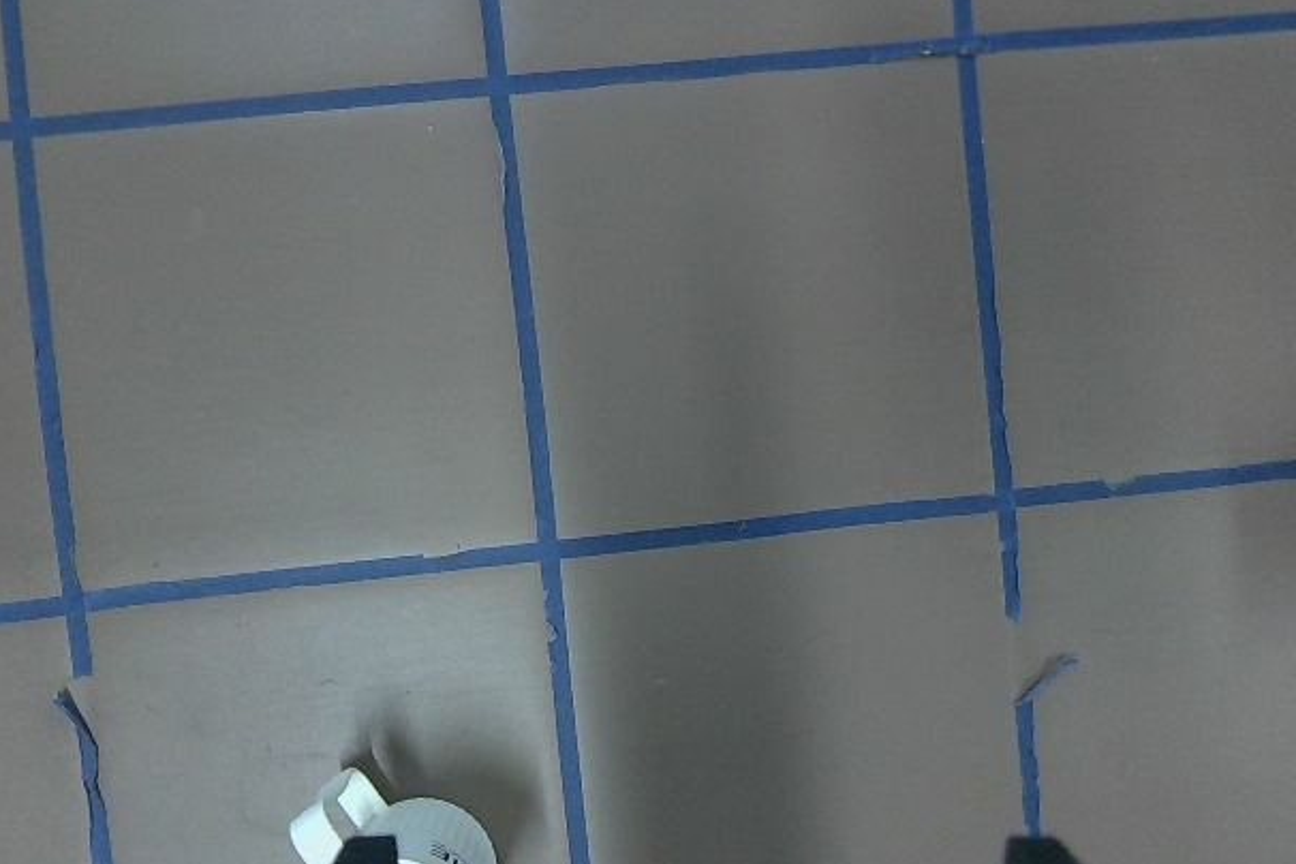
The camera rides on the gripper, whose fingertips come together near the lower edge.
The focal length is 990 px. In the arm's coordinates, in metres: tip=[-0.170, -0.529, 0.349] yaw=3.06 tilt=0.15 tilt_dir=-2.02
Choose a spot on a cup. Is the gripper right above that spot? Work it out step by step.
Cup: at (448, 860)
Spot straight below the gripper: (611, 637)
Gap right in the picture ~ -0.077 m
Gap up in the picture ~ -0.091 m
Picture right, in the arm's axes = (cos(yaw), sin(yaw)) = (cos(3.06), sin(3.06)) = (-0.997, 0.082)
Picture up, in the arm's axes = (-sin(yaw), cos(yaw)) = (-0.082, -0.997)
Move = gap right * picture right + gap up * picture up = -0.077 * (-0.997, 0.082) + (-0.091) * (-0.082, -0.997) = (0.084, 0.084) m
New position = tip + move = (-0.170, -0.529) + (0.084, 0.084) = (-0.086, -0.445) m
Length of the move = sqrt(0.084**2 + 0.084**2) = 0.119 m
Lined up (within 0.02 m)? 0.119 >= 0.02, so no
